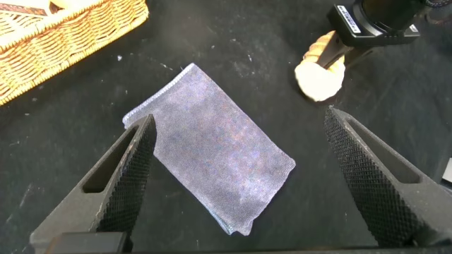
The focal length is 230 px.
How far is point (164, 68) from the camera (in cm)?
29.0
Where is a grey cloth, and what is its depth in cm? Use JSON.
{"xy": [222, 157], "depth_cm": 25.6}
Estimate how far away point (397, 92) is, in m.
0.38
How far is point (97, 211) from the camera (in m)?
0.06
